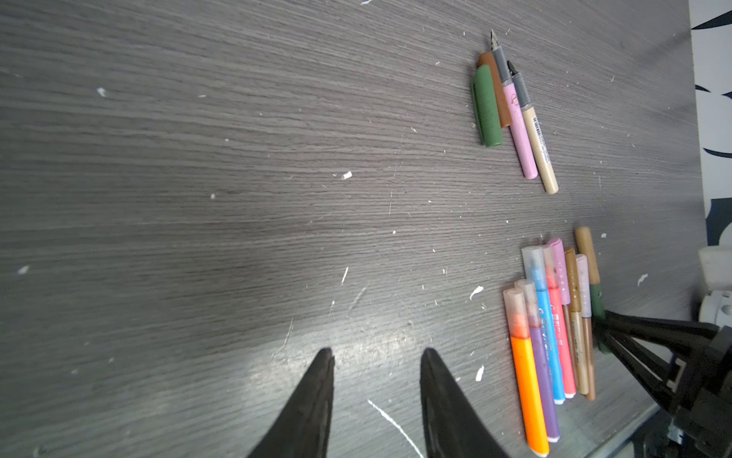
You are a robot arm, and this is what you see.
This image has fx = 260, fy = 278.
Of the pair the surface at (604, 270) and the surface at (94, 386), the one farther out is the surface at (604, 270).
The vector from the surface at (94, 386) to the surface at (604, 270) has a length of 42.9 centimeters.
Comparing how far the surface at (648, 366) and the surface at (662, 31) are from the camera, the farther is the surface at (662, 31).
